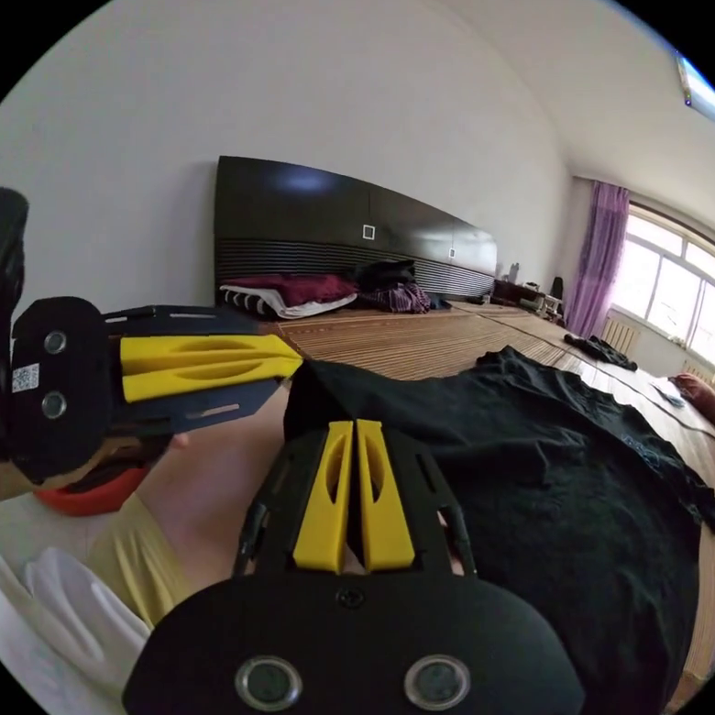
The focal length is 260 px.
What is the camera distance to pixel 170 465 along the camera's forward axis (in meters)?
0.256

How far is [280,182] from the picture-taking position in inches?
44.55

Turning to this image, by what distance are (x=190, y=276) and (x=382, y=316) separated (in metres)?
0.989

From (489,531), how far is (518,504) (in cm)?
6.2

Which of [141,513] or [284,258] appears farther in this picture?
[284,258]

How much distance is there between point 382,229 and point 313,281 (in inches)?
34.35

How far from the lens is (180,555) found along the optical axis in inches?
6.71

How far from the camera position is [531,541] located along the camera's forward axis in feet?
0.678

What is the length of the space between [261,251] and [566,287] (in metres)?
5.251

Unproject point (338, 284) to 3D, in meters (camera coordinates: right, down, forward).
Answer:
(-0.074, -0.295, 1.019)

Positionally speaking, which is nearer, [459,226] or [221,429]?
[221,429]

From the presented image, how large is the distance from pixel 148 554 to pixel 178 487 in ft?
0.296

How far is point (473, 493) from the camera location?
27.7 cm

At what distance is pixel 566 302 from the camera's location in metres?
3.916

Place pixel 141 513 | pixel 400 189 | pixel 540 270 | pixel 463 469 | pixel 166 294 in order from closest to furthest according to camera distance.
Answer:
1. pixel 141 513
2. pixel 463 469
3. pixel 166 294
4. pixel 400 189
5. pixel 540 270

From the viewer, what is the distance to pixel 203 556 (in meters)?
0.182

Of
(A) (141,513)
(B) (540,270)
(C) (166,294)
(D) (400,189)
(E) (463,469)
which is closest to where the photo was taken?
(A) (141,513)

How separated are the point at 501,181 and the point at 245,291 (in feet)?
9.381

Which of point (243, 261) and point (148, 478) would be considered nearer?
point (148, 478)

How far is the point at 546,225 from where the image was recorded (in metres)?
3.137

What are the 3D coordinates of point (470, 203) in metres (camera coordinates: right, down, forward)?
(1.030, -1.436, 2.038)

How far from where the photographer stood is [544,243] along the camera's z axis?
10.663 ft

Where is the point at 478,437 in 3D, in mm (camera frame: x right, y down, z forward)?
(201, 128, 384)
